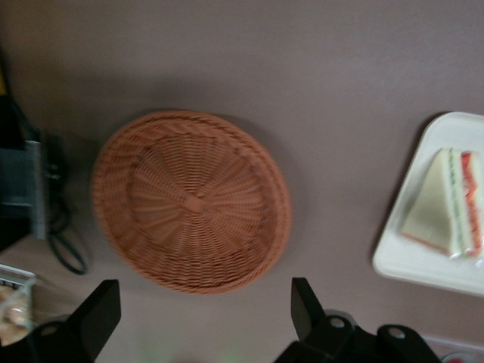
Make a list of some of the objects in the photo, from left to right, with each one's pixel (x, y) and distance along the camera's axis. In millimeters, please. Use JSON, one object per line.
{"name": "brown wicker basket", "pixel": [190, 201], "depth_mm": 458}
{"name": "white tray", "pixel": [395, 256], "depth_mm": 470}
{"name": "wrapped sandwich", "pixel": [445, 215], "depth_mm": 371}

